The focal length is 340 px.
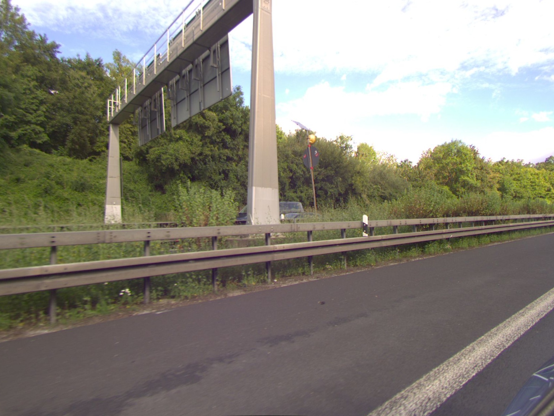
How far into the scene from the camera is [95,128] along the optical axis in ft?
127

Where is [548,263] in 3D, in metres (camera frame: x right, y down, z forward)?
(7.08, 1.40, 9.18)

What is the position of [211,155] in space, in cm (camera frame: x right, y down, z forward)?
(-549, -426, 2866)

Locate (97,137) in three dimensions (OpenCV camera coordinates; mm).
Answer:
(-20567, -7794, 38843)

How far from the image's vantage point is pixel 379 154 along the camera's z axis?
7954 centimetres

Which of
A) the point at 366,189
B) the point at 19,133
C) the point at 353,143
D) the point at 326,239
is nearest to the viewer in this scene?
the point at 326,239

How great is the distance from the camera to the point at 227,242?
322 inches

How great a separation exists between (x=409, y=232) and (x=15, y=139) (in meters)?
37.6

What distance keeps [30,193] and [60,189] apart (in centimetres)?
174

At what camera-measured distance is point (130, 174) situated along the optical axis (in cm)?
3210

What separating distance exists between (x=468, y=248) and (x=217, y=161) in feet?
68.2

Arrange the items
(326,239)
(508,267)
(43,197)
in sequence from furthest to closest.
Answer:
(43,197)
(508,267)
(326,239)

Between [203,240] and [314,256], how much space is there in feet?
10.7

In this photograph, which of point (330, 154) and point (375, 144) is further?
point (375, 144)

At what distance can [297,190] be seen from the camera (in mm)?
35003

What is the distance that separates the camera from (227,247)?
7022 millimetres

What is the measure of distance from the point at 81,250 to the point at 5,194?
20.6m

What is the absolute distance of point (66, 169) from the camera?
2861cm

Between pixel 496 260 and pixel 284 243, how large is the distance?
21.5 ft

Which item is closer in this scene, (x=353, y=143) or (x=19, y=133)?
(x=19, y=133)

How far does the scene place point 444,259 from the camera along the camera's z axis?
9807 millimetres

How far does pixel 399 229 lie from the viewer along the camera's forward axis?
434 inches

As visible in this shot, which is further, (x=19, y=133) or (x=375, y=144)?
(x=375, y=144)
